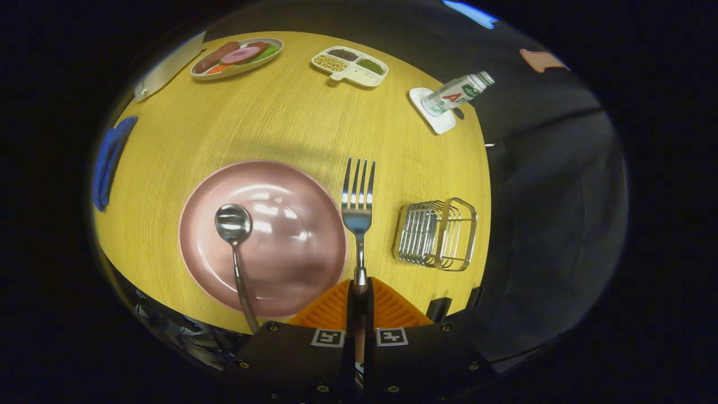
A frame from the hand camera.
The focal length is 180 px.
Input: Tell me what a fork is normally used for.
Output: It is used to pick up and eat food.
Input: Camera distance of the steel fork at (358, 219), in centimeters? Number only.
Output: 13.9
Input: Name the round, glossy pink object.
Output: A plate
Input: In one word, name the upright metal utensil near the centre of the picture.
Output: Fork
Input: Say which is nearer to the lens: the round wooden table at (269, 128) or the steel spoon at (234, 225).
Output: steel spoon
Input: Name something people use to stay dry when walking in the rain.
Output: An umbrella
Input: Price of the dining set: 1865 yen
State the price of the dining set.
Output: 1865 yen
